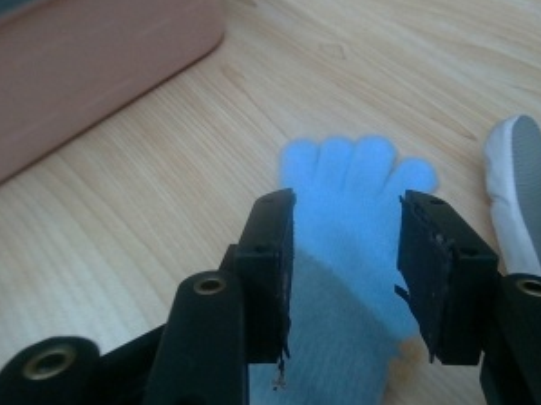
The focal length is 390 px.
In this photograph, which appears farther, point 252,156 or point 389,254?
point 252,156

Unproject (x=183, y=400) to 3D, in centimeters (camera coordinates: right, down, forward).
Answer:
(-1.0, 2.4, 4.7)

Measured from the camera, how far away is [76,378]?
5.4cm

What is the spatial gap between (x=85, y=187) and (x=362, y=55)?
0.174 metres

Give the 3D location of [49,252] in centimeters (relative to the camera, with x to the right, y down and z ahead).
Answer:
(-10.3, 2.3, 19.4)

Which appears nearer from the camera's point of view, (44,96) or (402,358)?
(402,358)

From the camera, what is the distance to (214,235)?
0.608 ft

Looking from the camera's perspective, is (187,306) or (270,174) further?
(270,174)

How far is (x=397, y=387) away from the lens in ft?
0.460

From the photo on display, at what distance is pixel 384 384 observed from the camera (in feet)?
0.433

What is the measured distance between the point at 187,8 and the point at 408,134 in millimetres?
139

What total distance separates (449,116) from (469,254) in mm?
154

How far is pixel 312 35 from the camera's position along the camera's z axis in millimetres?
253

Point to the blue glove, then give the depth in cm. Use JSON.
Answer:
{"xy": [351, 261], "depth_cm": 15.7}

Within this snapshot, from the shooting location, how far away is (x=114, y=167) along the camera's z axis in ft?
0.709

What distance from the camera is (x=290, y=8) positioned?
0.271 meters

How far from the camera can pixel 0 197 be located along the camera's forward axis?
21.6cm

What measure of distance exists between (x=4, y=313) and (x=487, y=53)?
0.284 meters
